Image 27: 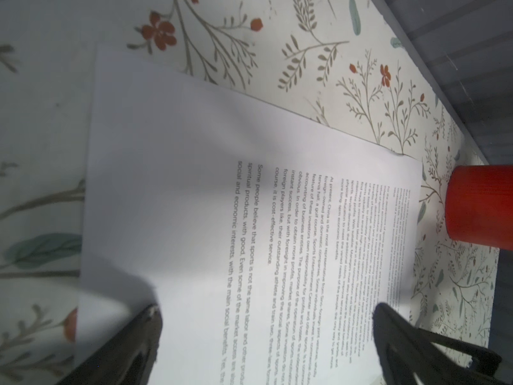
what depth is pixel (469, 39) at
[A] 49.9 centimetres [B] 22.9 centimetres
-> [B] 22.9 centimetres
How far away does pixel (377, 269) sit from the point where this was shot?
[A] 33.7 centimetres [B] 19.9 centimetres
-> [B] 19.9 centimetres
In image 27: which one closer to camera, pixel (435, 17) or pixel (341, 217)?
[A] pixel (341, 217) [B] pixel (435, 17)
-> [A] pixel (341, 217)
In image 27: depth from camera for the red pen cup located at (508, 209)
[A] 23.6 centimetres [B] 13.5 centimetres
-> [A] 23.6 centimetres
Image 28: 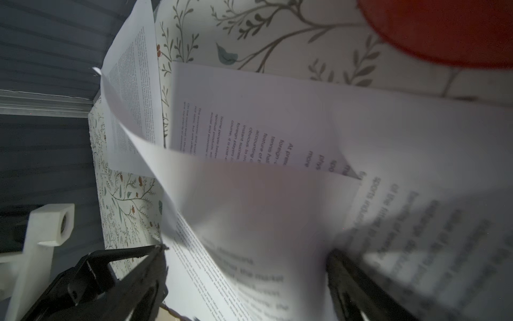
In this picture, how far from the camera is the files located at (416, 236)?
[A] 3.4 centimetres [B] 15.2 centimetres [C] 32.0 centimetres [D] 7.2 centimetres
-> [D] 7.2 centimetres
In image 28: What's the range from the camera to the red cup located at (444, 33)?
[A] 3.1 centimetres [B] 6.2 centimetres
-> [B] 6.2 centimetres
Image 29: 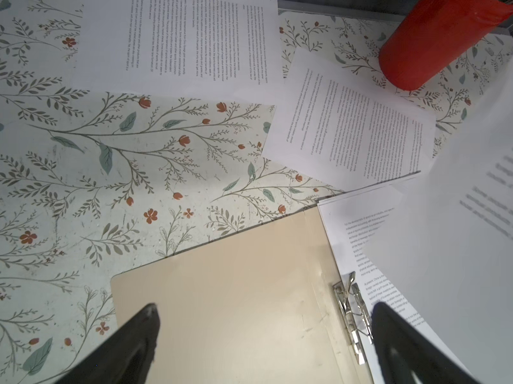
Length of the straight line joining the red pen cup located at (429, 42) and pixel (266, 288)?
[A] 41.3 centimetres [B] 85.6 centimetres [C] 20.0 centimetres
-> [A] 41.3 centimetres
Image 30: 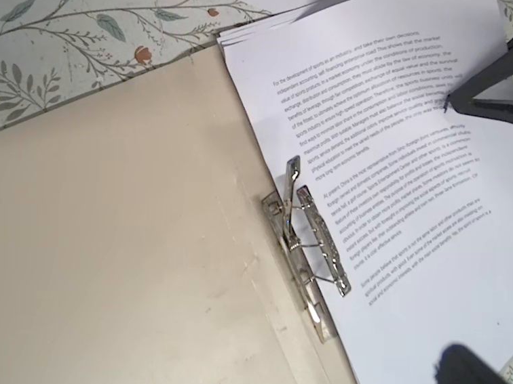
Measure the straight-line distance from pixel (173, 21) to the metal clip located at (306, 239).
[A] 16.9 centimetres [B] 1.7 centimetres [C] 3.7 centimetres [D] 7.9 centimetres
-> [A] 16.9 centimetres
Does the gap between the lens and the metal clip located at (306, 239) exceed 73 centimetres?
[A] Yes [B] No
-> [B] No
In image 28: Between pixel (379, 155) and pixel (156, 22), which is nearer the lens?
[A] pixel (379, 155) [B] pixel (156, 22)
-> [A] pixel (379, 155)
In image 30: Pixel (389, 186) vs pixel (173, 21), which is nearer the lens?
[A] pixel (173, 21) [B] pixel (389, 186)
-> [A] pixel (173, 21)
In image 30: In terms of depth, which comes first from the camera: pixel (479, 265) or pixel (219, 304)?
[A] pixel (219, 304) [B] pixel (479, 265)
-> [A] pixel (219, 304)
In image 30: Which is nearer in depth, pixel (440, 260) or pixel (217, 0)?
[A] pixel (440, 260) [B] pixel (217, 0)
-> [B] pixel (217, 0)
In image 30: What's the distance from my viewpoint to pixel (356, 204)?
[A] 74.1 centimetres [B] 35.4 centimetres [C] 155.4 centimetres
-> [B] 35.4 centimetres
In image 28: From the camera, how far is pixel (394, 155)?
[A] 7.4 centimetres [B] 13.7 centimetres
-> [A] 7.4 centimetres
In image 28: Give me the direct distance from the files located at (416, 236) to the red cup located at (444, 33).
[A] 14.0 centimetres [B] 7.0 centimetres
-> [B] 7.0 centimetres
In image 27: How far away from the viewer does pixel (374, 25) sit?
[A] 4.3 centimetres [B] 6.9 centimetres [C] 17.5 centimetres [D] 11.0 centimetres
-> [C] 17.5 centimetres
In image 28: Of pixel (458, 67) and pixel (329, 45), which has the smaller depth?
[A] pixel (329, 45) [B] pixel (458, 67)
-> [B] pixel (458, 67)
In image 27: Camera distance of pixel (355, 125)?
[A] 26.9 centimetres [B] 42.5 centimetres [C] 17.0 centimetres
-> [C] 17.0 centimetres
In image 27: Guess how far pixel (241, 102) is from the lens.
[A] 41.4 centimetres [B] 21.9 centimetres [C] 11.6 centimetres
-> [C] 11.6 centimetres
